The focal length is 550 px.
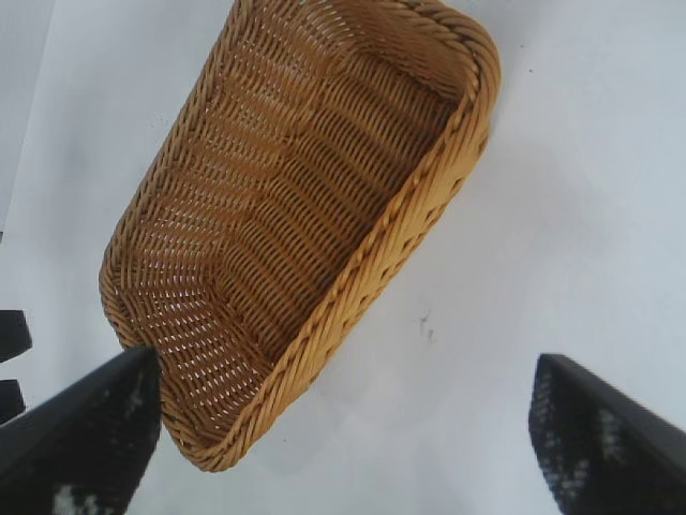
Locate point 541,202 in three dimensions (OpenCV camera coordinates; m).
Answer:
(0.106, -0.024, 0.295)

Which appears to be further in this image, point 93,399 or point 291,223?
point 291,223

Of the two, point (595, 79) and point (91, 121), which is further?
point (91, 121)

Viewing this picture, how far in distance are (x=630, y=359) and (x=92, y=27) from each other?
0.565 m

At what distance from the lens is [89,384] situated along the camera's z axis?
0.099m

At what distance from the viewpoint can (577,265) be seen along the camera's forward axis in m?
0.284

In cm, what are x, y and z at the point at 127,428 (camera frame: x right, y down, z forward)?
(-4.1, 3.4, 10.5)

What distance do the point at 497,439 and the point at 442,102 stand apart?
19.4cm

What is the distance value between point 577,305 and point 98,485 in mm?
247

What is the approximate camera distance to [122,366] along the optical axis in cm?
10.6

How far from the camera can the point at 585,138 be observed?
285 mm

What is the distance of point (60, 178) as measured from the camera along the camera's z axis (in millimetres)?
584

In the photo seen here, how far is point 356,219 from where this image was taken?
0.362 m

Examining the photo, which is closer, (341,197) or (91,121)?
(341,197)

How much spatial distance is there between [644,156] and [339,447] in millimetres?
246

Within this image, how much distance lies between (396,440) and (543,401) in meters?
0.236

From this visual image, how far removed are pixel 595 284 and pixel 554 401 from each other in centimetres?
18.8

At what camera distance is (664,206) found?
265 mm

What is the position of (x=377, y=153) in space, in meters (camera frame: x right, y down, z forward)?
(0.022, -0.061, 0.356)

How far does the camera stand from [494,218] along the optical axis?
310 mm

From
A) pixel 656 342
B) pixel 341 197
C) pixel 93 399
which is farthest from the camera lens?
pixel 341 197

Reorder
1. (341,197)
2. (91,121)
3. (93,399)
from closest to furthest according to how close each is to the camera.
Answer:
(93,399) → (341,197) → (91,121)

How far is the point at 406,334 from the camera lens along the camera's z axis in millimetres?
337
